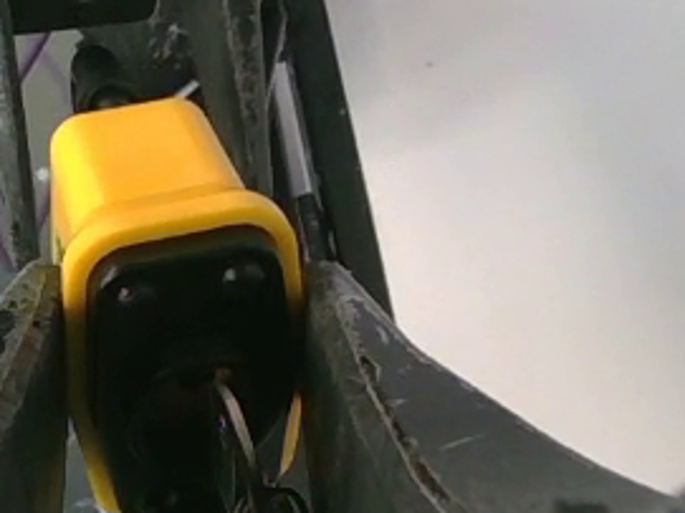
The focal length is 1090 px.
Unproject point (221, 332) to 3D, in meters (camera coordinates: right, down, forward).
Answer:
(-0.014, 0.009, 0.125)

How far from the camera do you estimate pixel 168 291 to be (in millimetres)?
122

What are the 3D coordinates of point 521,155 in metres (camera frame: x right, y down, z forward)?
(0.088, -0.052, 0.565)

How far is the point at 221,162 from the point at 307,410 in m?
0.049

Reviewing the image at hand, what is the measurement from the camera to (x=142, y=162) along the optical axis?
0.131 m

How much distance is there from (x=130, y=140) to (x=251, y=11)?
0.229ft

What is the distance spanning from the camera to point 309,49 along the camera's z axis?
0.642 meters

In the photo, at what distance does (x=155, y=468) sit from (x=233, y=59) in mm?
92

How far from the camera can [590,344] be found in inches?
19.87

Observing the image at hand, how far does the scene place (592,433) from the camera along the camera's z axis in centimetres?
48.4

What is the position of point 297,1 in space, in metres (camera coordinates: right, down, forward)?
(-0.029, -0.158, 0.665)

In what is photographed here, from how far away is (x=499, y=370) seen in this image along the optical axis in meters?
0.508

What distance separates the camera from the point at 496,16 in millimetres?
616

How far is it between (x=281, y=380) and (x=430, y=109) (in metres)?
0.506

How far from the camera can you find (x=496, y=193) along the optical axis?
0.557m

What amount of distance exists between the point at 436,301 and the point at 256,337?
42.6cm

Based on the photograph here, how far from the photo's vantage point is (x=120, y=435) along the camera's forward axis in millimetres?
95

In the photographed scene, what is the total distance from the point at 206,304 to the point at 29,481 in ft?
0.162
